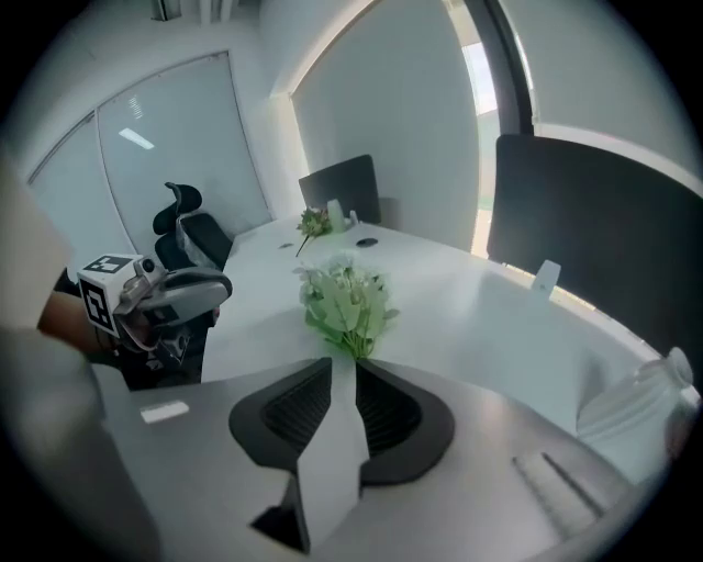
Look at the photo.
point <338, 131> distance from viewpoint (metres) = 0.705
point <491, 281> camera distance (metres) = 0.253
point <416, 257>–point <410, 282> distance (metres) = 0.097
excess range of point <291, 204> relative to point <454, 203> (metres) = 0.817
